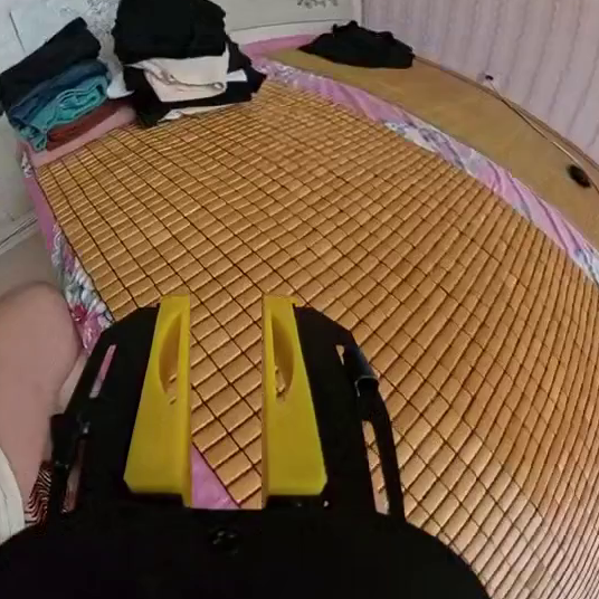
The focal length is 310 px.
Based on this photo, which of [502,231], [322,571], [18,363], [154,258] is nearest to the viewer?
[322,571]

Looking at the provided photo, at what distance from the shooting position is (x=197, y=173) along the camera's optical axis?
580mm

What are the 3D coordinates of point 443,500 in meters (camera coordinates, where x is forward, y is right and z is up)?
(0.322, 0.186, -0.236)

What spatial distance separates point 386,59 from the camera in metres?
1.14

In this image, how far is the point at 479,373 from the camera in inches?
16.56

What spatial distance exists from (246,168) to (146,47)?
1.172 feet

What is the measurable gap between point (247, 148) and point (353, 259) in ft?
1.21

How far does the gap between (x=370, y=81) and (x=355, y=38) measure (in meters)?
0.41

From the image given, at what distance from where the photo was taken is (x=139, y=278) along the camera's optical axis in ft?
1.41

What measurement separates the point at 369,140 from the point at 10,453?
0.92 meters

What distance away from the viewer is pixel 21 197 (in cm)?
97.0

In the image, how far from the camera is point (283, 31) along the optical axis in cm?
114.1

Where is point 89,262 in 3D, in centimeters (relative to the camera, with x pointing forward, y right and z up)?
(43.3, -34.0, 6.3)

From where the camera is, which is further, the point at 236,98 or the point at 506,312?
the point at 236,98

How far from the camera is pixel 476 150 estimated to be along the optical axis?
798mm

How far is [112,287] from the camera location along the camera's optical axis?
0.41 m

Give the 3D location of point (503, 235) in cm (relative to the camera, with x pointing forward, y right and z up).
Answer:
(60.0, 44.0, 13.0)

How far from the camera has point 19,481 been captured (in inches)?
9.43

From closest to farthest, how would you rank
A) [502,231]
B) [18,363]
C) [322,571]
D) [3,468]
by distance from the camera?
1. [322,571]
2. [3,468]
3. [18,363]
4. [502,231]

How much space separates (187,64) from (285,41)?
0.88 metres

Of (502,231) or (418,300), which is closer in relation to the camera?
(418,300)

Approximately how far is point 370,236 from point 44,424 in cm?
58.7

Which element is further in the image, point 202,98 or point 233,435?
point 202,98
